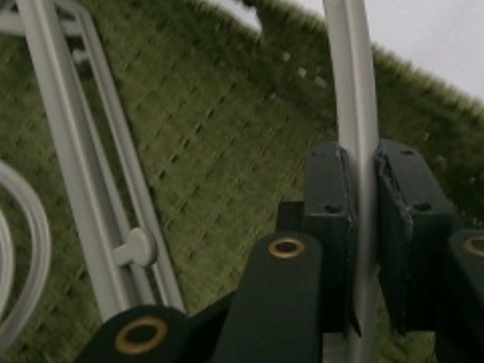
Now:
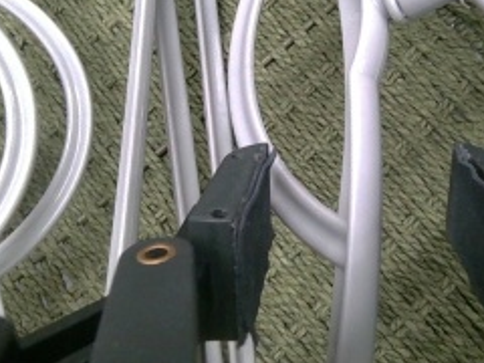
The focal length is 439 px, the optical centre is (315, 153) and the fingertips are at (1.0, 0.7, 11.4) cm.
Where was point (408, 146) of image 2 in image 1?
[280, 194]
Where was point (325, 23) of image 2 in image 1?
[208, 124]
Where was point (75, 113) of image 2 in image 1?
[36, 228]
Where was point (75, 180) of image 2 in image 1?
[43, 279]
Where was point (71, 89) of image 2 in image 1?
[29, 210]
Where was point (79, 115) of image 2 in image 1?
[39, 229]
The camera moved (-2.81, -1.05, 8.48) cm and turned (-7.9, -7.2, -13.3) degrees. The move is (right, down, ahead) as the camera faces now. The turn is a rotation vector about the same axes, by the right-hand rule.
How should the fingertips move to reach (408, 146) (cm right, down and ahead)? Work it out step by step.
In image 1: (280, 194)
Lens distortion: small
Without the rotation = (280, 194) rotated by (7.9, 7.2, 13.3) degrees = (333, 131)
Disparity in x = 333 - 408 = -75 px
Pixels from centre = 333 - 315 = 18 px
Depth = (focal length * move right - pixels from centre * move ahead) / disparity = (439 * (-2.81) - 18 * 8.48) / (-75) = (-1233.59 - 152.64) / (-75) = -1386.23 / (-75) = 18.5 cm
Right of the camera = (x - centre x) * depth / focal length = (408 - 315) * 18.5 / 439 = 3.9 cm
Down from the camera = (y - centre y) * depth / focal length = (146 - 153) * 18.5 / 439 = -0.3 cm
Offset = (right, down, depth) - fingertips = (3.9, -0.3, 18.5) - (1.0, 0.7, 11.4) = (2.9, -1.0, 7.1) cm
If I closed now, would that point be between the fingertips? no
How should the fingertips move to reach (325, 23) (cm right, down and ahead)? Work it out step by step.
In image 1: (208, 124)
Lens distortion: small
Without the rotation = (208, 124) rotated by (7.9, 7.2, 13.3) degrees = (279, 46)
Disparity in x = 279 - 325 = -46 px
Pixels from centre = 279 - 315 = -36 px
Depth = (focal length * move right - pixels from centre * move ahead) / disparity = (439 * (-2.81) - (-36) * 8.48) / (-46) = (-1233.59 - (-305.28)) / (-46) = -928.31 / (-46) = 20.2 cm
Right of the camera = (x - centre x) * depth / focal length = (325 - 315) * 20.2 / 439 = 0.5 cm
Down from the camera = (y - centre y) * depth / focal length = (23 - 153) * 20.2 / 439 = -6.0 cm
Offset = (right, down, depth) - fingertips = (0.5, -6.0, 20.2) - (1.0, 0.7, 11.4) = (-0.5, -6.7, 8.8) cm
If I closed now, would that point be between the fingertips? no
